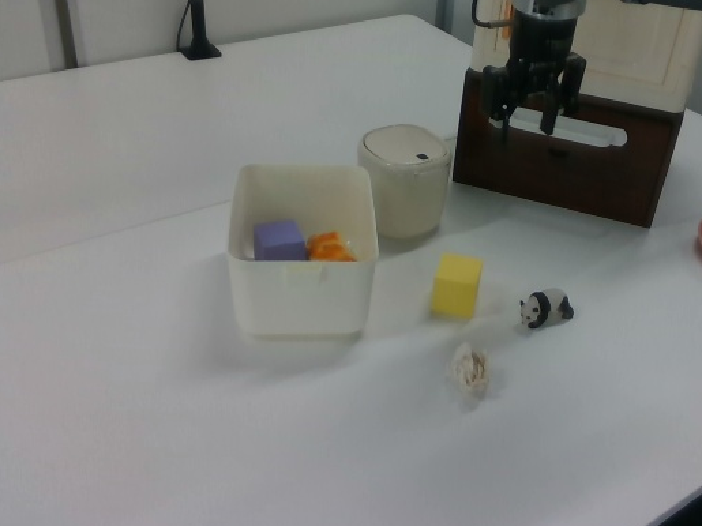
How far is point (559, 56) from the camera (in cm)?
97.1
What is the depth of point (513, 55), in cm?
98.7
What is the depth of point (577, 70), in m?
1.036
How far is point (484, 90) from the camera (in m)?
1.001
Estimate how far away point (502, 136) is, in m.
1.036
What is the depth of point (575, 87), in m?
1.052
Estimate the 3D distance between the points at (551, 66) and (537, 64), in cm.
2.2
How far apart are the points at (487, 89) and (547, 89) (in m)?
0.084
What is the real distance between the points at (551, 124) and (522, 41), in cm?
14.5
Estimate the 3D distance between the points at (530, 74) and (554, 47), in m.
0.050
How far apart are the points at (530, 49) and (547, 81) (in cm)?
6.7
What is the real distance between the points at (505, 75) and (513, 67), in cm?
1.5
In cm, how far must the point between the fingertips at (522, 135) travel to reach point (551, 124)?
4.0
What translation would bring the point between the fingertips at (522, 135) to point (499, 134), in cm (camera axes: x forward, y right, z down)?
-3.3, -3.3, 0.2
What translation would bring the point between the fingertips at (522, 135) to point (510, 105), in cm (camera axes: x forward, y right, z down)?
-5.9, -2.2, -3.1
